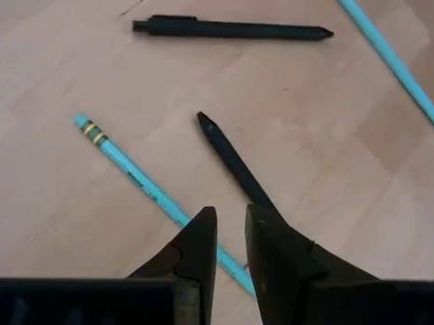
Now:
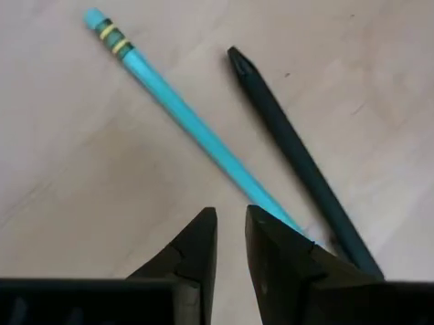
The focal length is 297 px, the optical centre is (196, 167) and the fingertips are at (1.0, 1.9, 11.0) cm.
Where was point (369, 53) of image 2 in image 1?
[302, 112]
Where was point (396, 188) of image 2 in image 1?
[337, 212]
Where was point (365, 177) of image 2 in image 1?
[311, 204]
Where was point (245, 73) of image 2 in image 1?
[209, 129]
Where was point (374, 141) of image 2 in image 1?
[313, 177]
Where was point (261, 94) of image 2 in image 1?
[221, 142]
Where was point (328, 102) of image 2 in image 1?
[274, 149]
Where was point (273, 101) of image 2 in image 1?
[230, 147]
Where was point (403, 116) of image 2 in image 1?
[334, 157]
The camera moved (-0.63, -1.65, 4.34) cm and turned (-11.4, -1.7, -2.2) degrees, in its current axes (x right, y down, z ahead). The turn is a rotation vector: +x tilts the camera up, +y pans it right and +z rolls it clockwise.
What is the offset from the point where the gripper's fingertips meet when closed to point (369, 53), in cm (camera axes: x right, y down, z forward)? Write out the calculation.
Match in image 1: (302, 112)
Lens distortion: small
With the camera's turn undone = (302, 112) rotated by (11.4, 1.7, 2.2) degrees = (322, 51)
Shift in x = 322 − 369 = -47 px
Pixels from centre = 322 − 196 = 126 px
Depth = (focal length × move right − pixels from centre × move ahead) / shift = (297 × (-0.63) − 126 × 4.34) / (-47) = (-187.11 − 546.84) / (-47) = -733.95 / (-47) = 15.6 cm
Right of the camera ≈ 9.2 cm
Down from the camera ≈ -6.1 cm
From the fingertips = (right, down, depth) − fingertips = (9.2, -6.1, 15.6) − (1.0, 1.9, 11.0) = (8.2, -8.0, 4.6) cm
Would the fingertips close on that exact spot? no
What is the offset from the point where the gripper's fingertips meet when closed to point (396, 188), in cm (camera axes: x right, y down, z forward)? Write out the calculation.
Match in image 1: (337, 212)
Lens distortion: small
With the camera's turn undone = (337, 212) rotated by (11.4, 1.7, 2.2) degrees = (345, 158)
Shift in x = 345 − 396 = -51 px
Pixels from centre = 345 − 196 = 149 px
Depth = (focal length × move right − pixels from centre × move ahead) / shift = (297 × (-0.63) − 149 × 4.34) / (-51) = (-187.11 − 646.66) / (-51) = -833.77 / (-51) = 16.3 cm
Right of the camera ≈ 11.1 cm
Down from the camera ≈ 1.2 cm
From the fingertips = (right, down, depth) − fingertips = (11.1, 1.2, 16.3) − (1.0, 1.9, 11.0) = (10.1, -0.7, 5.3) cm
Would the fingertips close on that exact spot? no
